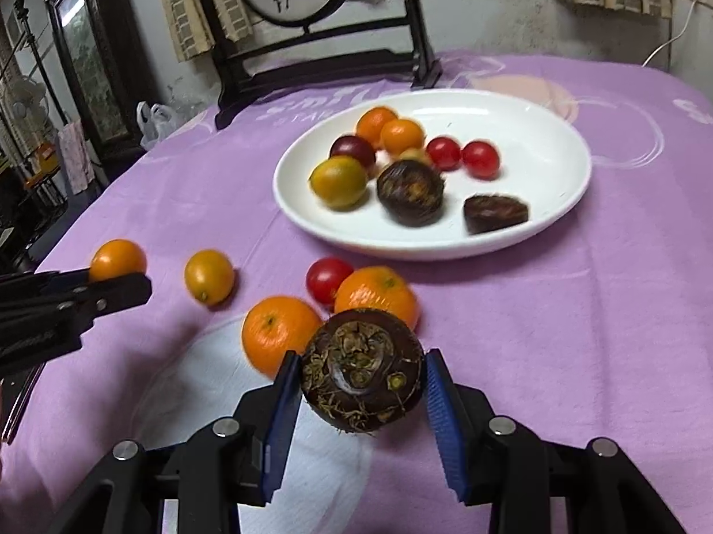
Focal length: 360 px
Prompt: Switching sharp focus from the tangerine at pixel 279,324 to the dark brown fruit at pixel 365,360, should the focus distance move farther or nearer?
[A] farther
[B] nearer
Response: [B] nearer

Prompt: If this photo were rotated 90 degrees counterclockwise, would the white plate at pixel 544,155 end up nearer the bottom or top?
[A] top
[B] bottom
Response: [A] top

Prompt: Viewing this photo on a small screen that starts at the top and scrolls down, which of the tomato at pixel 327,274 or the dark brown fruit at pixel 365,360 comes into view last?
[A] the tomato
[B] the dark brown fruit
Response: [B] the dark brown fruit

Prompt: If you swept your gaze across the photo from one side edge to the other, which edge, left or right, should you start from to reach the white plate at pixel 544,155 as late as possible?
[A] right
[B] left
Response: [B] left

